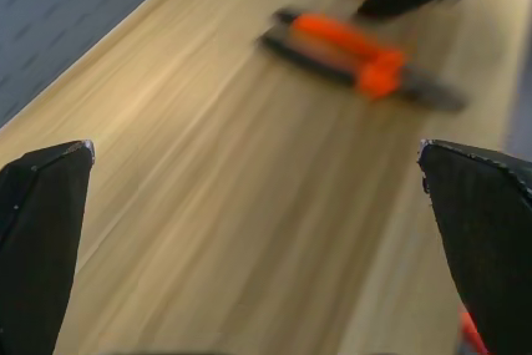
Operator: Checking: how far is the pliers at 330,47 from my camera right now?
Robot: Somewhere near 39.1 cm.
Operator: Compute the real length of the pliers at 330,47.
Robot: I'd guess 15.6 cm.
